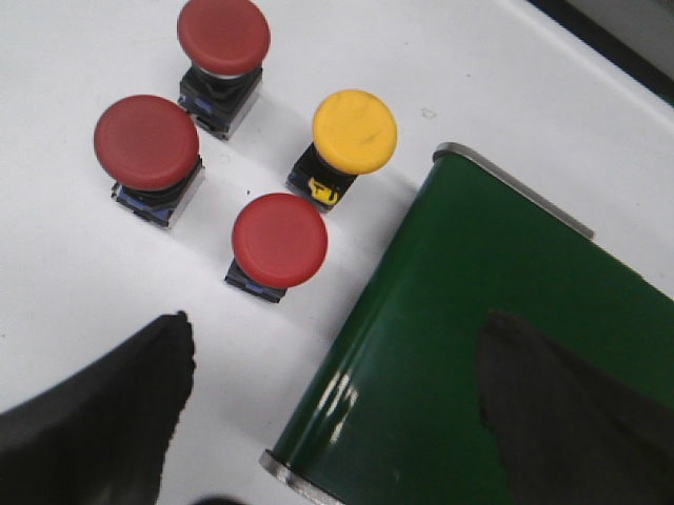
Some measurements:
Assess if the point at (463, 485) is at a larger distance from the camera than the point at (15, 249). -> No
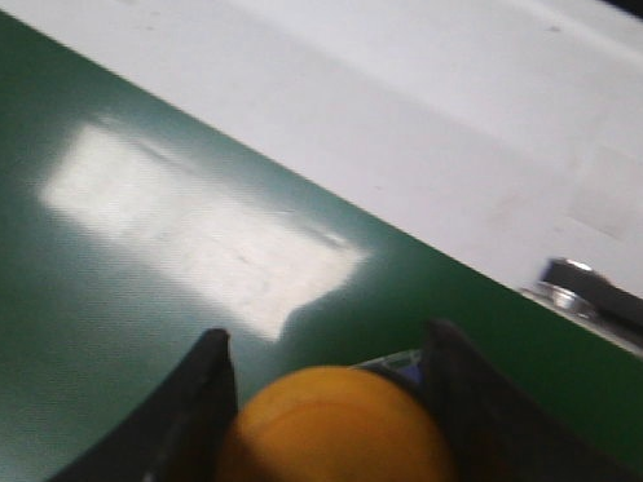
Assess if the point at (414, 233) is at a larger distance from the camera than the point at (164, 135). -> Yes
